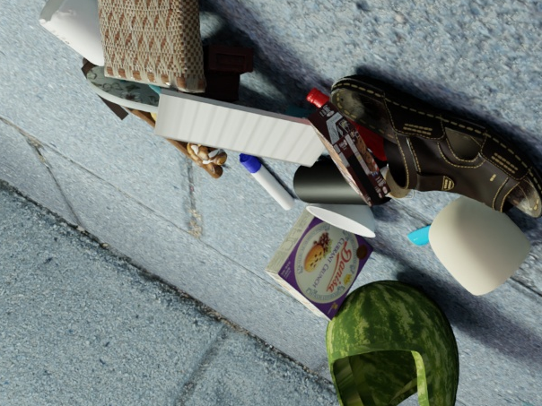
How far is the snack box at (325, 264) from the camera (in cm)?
134.0
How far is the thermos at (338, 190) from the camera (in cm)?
108.2
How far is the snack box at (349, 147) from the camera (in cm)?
92.8
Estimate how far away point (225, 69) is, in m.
0.989
